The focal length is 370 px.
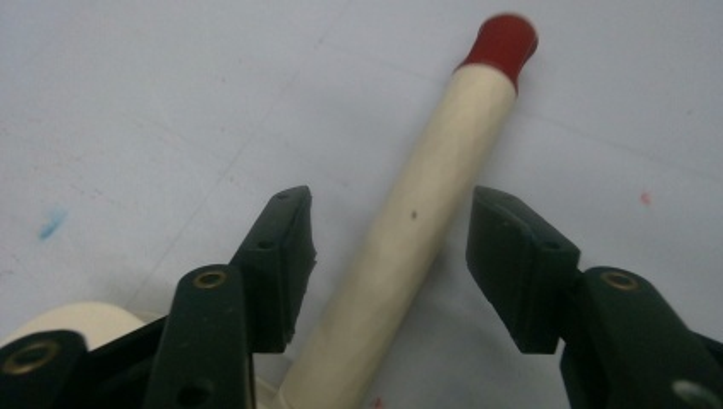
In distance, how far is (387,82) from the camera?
15.0 centimetres

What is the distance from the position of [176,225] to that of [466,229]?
0.101m

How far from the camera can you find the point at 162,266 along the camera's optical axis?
12.5 centimetres

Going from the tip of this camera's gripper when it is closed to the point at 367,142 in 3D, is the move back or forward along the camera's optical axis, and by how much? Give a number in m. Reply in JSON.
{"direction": "forward", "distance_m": 0.027}

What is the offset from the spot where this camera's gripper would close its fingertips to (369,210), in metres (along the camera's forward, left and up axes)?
(0.016, 0.006, 0.004)

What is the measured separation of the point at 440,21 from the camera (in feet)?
0.529

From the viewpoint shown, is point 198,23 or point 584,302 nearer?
point 584,302

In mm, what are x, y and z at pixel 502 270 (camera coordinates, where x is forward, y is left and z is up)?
(81, -31, -14)

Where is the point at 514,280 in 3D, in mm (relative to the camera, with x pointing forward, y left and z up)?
(76, -32, -16)

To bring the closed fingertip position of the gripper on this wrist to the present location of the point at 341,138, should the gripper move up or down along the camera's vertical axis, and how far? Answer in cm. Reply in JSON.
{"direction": "up", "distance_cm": 3.1}

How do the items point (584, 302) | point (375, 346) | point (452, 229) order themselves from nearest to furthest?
point (584, 302) < point (375, 346) < point (452, 229)

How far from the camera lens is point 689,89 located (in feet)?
0.454

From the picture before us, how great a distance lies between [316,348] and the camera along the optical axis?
0.332 ft

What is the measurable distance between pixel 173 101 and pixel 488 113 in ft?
0.410

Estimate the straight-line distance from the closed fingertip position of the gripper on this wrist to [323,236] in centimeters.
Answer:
2.6

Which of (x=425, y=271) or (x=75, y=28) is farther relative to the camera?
(x=75, y=28)

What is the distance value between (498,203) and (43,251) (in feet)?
0.499

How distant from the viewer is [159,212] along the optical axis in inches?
5.25

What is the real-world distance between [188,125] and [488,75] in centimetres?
11.5

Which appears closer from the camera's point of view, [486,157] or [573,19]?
[486,157]

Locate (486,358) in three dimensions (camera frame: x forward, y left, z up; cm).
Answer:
(10.8, -3.7, -4.5)

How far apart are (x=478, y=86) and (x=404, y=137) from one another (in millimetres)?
32

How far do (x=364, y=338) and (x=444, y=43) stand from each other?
0.123 meters

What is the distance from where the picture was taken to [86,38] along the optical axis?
172mm

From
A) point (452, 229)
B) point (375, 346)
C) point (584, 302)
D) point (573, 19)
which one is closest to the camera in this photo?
point (584, 302)

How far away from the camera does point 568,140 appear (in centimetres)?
13.4

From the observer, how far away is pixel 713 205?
0.121 m
